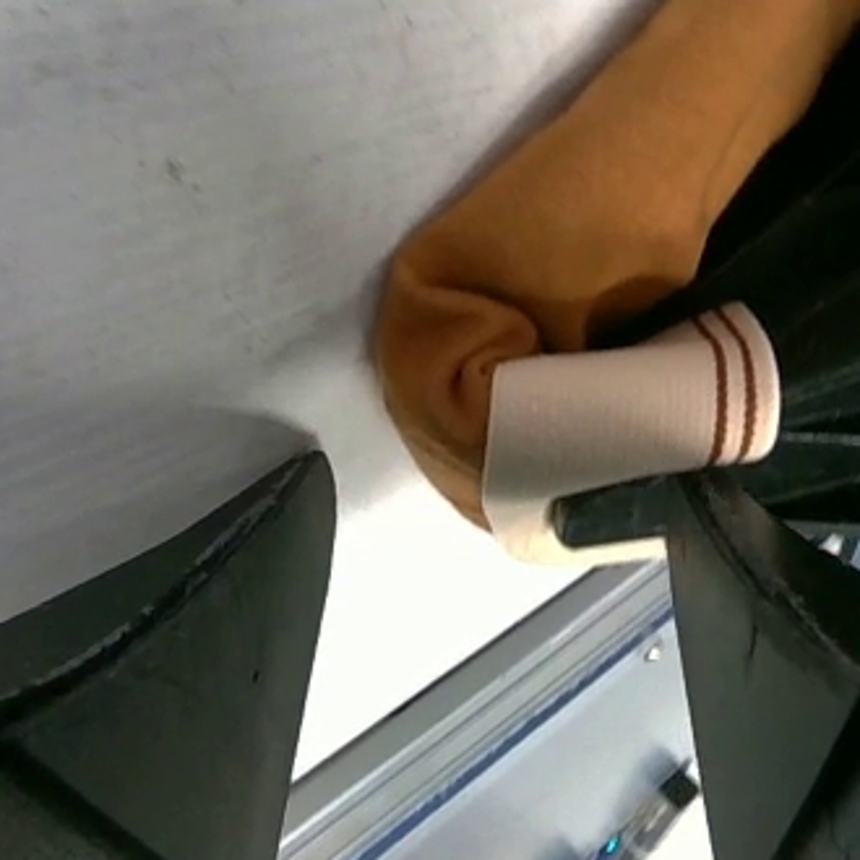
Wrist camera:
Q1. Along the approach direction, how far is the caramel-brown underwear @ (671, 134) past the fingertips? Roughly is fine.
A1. 29 millimetres

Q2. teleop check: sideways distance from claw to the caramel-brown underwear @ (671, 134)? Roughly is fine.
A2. right 23 millimetres

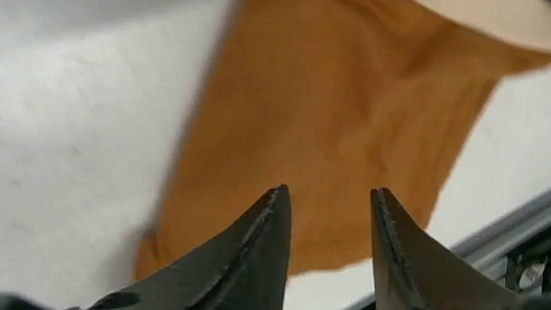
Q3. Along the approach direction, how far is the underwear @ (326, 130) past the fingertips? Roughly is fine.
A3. 85 millimetres

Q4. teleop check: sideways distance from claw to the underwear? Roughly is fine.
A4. left 8 millimetres

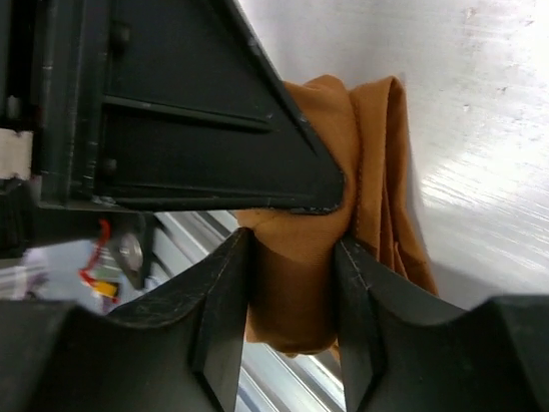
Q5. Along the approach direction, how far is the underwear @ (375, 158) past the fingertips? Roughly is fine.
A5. 9 millimetres

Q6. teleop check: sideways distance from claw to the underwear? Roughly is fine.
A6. right 30 millimetres

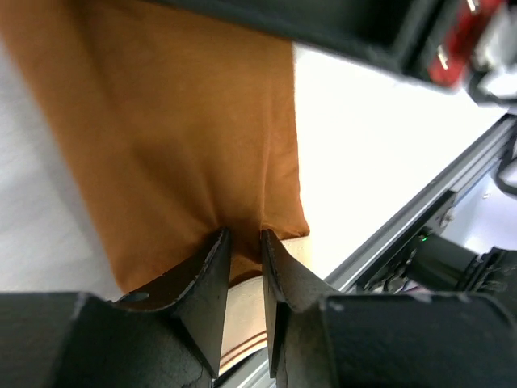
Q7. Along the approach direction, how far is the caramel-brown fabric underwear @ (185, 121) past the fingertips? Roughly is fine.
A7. 8 millimetres

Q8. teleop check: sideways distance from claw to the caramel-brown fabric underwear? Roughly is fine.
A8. left 20 millimetres

